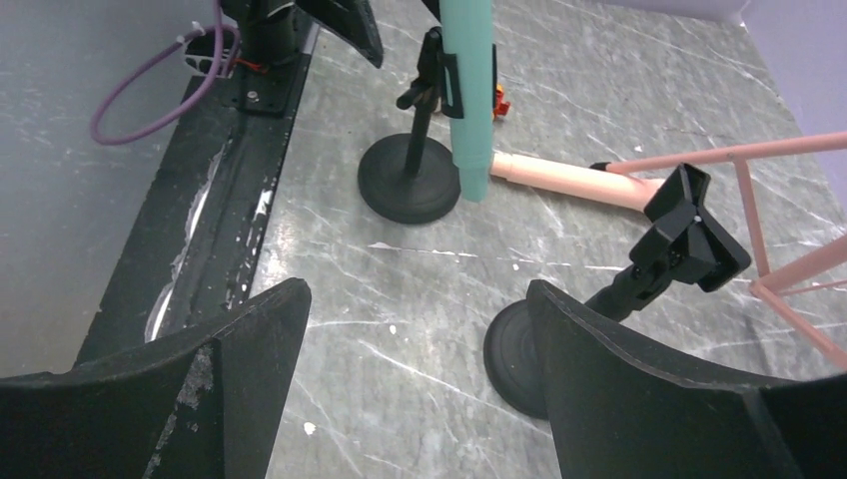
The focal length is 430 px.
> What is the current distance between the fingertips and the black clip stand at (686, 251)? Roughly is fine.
0.14 metres from the fingertips.
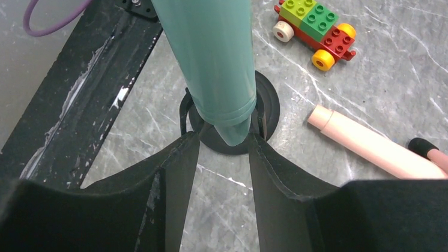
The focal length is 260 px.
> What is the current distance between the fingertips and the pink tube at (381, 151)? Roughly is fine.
0.23 metres from the fingertips.
